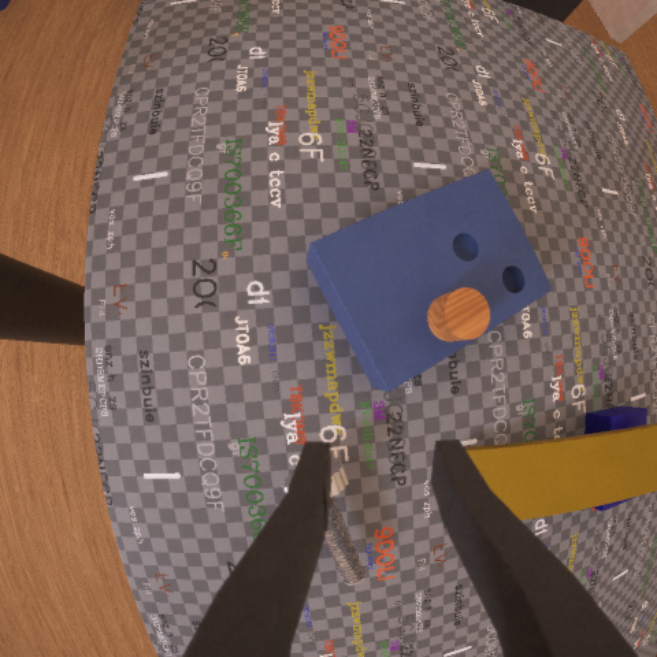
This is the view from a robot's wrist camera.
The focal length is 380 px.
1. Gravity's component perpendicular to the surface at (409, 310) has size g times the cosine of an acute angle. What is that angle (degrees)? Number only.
0
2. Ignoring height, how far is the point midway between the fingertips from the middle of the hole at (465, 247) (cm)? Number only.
13
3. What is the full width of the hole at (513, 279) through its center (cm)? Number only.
2
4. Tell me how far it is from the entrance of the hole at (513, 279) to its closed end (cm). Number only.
1
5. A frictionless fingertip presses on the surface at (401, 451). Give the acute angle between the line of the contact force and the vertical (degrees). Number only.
0
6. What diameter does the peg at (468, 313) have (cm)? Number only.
3
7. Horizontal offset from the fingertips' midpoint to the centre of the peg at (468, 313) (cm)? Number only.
8
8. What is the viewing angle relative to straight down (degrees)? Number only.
8
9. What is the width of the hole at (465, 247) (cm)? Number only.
2
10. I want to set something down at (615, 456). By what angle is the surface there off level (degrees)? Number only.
14
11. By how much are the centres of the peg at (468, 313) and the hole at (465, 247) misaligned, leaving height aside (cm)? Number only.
5
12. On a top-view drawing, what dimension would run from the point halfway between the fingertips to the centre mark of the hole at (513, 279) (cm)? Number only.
14
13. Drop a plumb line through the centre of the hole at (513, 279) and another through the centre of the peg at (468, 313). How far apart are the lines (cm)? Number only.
5
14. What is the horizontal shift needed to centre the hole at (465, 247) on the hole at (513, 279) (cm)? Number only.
4
